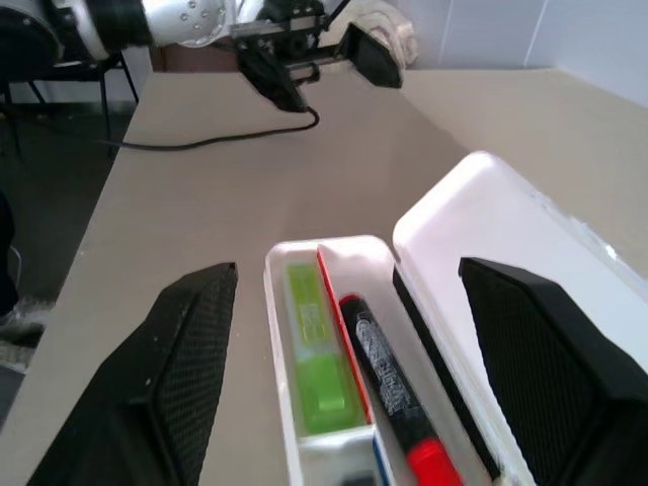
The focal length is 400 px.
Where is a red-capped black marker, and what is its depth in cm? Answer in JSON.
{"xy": [428, 460], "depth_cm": 16.7}
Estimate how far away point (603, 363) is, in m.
0.059
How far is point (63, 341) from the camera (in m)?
0.231
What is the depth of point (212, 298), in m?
0.083
